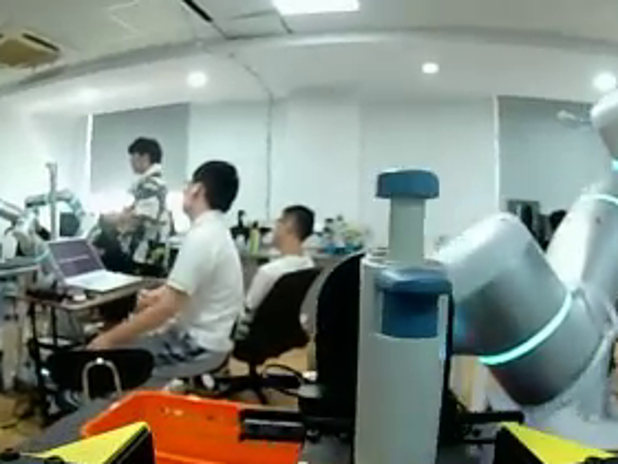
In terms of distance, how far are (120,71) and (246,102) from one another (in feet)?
5.816

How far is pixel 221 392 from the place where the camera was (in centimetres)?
253.3

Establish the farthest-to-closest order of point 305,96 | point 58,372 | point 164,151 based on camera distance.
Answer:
1. point 164,151
2. point 305,96
3. point 58,372

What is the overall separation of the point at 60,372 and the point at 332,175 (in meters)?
4.377

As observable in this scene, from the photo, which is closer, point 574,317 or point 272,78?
point 574,317

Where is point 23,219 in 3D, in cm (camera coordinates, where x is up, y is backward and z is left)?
(9.4, -243.1, 170.6)

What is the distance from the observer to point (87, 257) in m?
2.318

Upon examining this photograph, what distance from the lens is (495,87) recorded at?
468.9cm

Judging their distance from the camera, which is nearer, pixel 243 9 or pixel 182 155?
pixel 243 9

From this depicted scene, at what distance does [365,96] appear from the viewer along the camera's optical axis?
5241 millimetres

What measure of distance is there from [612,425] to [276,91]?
185.46 inches

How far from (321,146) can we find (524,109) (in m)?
2.452

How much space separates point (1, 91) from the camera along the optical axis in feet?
13.896

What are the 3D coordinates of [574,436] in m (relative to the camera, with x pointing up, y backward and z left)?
(-0.943, -1.789, -1.247)

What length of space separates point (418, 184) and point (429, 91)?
5.417 meters

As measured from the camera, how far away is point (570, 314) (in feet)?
1.120

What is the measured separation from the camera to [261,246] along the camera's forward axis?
173.16 inches

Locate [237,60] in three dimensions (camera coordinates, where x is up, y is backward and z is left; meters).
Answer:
(1.589, -4.112, 0.664)

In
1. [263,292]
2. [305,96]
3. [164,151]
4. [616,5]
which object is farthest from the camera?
[164,151]

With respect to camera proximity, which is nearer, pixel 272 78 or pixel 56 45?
pixel 56 45

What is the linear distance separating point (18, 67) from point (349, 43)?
10.405 feet

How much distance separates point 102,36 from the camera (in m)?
3.497

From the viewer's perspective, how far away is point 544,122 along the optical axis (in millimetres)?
4945
